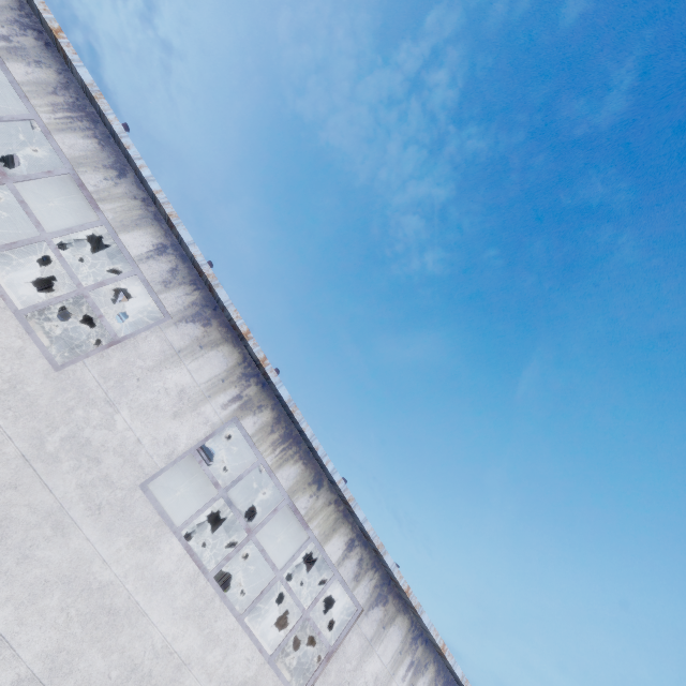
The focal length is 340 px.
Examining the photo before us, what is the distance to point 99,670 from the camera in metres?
5.40

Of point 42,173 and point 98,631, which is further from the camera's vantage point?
point 42,173

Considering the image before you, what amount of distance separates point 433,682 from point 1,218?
19829 mm

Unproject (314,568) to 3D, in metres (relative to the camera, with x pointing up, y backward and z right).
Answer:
(-7.83, -11.90, -0.99)

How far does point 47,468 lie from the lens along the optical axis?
5527 millimetres

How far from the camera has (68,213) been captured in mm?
15375

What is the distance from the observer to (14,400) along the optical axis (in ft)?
17.9

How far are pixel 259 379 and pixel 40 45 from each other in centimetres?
784

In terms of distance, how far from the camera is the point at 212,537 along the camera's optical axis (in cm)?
2102

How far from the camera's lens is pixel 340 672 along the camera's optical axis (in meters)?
7.54

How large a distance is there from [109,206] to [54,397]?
3776 millimetres

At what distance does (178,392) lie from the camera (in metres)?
6.83

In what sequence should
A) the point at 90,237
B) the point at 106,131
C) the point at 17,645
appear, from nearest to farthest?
the point at 17,645 → the point at 106,131 → the point at 90,237

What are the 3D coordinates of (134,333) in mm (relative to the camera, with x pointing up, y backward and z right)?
(177, -6656, -4046)

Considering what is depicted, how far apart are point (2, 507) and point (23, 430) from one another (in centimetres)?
113

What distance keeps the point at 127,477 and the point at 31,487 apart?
1.27 m

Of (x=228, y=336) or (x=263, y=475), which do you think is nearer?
(x=228, y=336)

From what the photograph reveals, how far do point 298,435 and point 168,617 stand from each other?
12.8 ft

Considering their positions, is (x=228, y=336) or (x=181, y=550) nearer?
(x=181, y=550)

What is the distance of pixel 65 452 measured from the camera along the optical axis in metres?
5.69

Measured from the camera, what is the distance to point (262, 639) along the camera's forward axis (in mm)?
21094

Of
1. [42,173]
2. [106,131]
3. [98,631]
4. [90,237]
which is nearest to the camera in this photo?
[98,631]

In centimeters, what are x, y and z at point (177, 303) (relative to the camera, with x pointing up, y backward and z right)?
(82, -716, -346)
